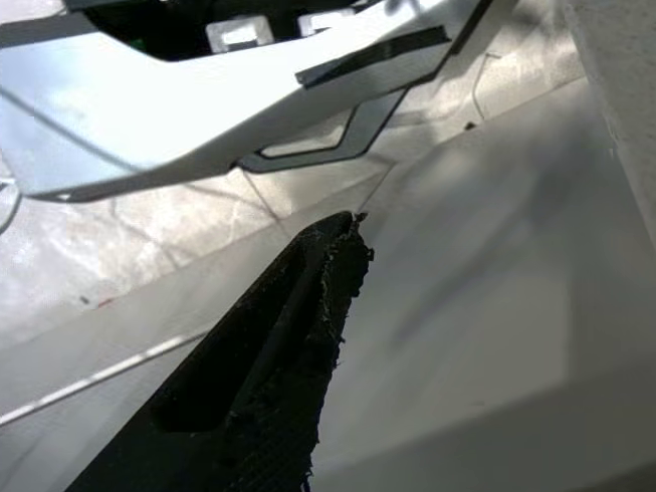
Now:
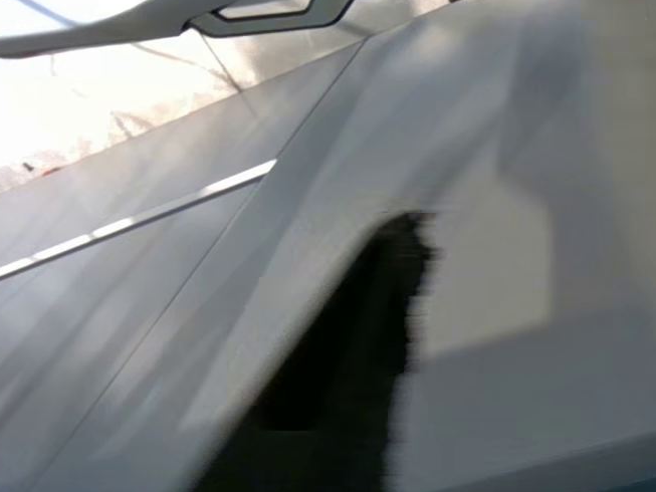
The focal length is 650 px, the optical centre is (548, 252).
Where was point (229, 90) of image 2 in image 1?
[268, 220]
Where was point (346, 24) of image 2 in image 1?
[372, 155]
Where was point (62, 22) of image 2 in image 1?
[128, 169]
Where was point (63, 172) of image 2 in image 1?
[116, 302]
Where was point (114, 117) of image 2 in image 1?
[164, 251]
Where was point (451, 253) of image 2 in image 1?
[464, 342]
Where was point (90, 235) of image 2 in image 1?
[143, 355]
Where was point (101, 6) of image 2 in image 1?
[162, 153]
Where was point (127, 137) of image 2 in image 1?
[174, 267]
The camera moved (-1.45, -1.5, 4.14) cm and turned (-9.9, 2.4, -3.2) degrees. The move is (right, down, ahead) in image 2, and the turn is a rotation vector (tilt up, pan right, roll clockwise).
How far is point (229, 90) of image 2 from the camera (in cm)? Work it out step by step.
Match in image 1: (268, 220)
Lens distortion: small
Corrected for the turn = (268, 220) rotated by (9.9, -2.4, 3.2) degrees = (233, 86)
Shift in x = 233 - 229 = 4 px, too small to triangulate
Depth ≈ 89.6 cm
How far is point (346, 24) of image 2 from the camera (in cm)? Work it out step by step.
Match in image 1: (372, 155)
Lens distortion: small
Corrected for the turn = (372, 155) rotated by (9.9, -2.4, 3.2) degrees = (343, 23)
Shift in x = 343 - 346 = -3 px, too small to triangulate
Depth ≈ 81.6 cm
